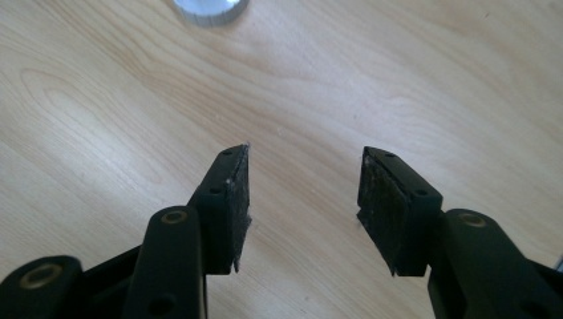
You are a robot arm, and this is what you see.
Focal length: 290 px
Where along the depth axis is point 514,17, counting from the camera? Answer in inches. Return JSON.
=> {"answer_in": 8.9}
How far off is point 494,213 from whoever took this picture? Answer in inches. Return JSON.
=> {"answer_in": 8.7}
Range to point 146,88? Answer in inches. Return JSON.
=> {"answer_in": 8.1}
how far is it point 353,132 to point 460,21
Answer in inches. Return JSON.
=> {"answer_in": 4.8}
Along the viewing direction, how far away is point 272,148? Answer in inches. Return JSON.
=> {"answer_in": 8.3}
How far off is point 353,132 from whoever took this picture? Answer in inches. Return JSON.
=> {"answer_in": 8.4}
